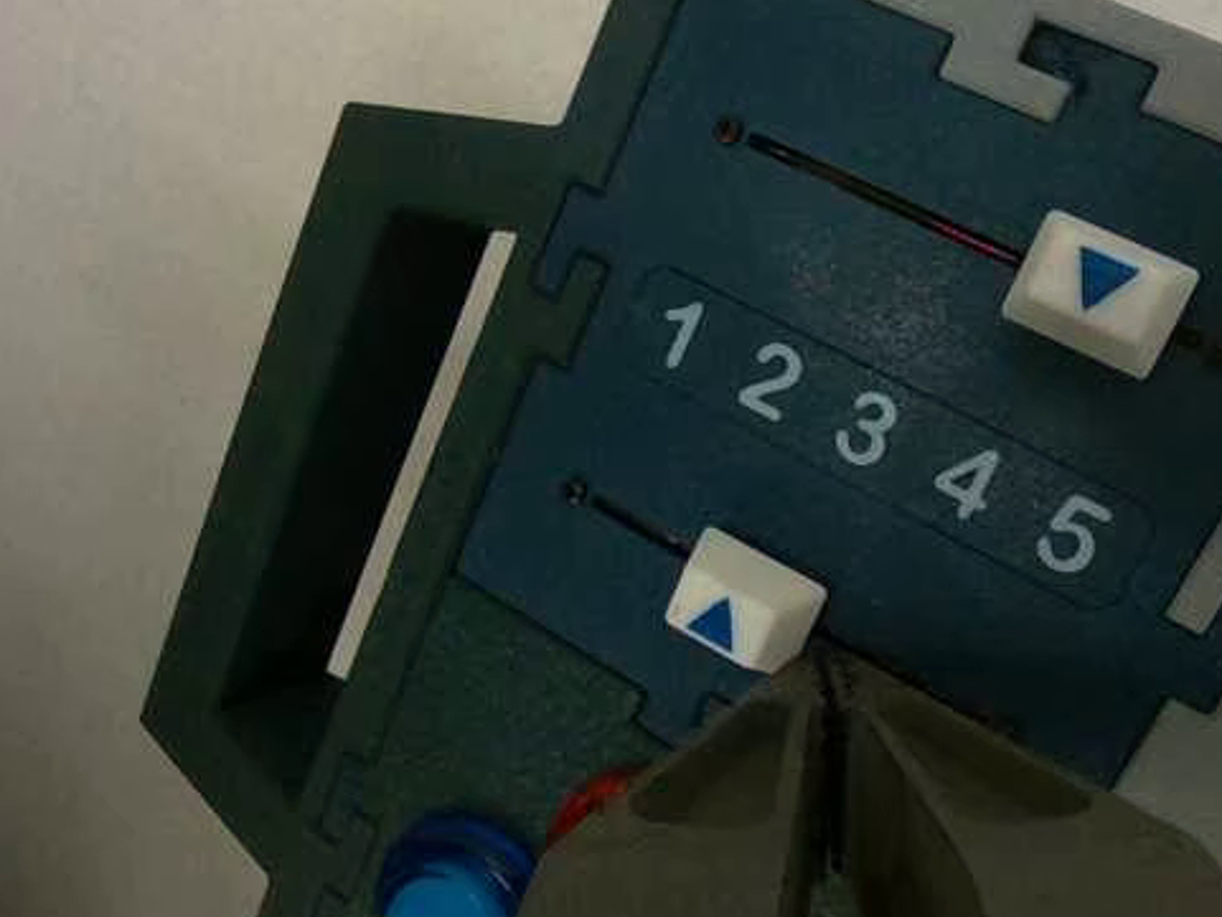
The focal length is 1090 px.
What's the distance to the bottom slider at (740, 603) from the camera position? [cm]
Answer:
14.0
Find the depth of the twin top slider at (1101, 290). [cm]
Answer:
12.1
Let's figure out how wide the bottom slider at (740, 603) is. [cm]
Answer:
1.9
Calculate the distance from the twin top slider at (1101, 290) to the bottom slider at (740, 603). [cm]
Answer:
5.8
